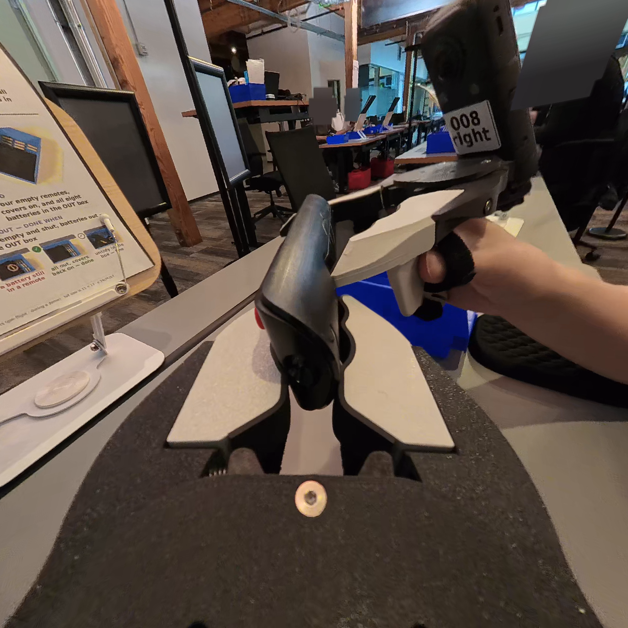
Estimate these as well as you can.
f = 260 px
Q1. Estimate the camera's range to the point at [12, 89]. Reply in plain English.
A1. Close to 26.9 centimeters.

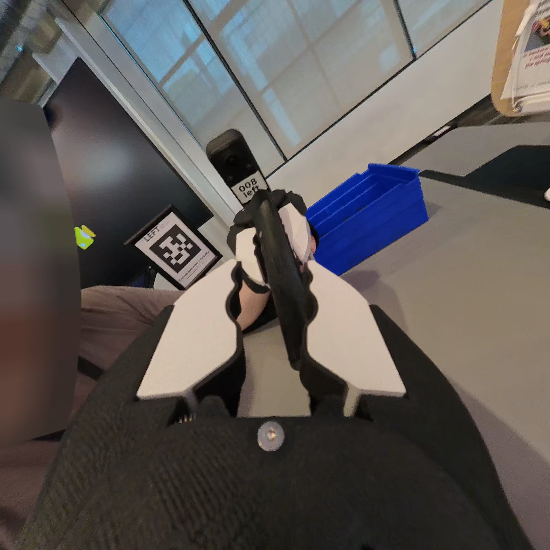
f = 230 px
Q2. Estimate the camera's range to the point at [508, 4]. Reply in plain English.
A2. Close to 26.8 centimeters.

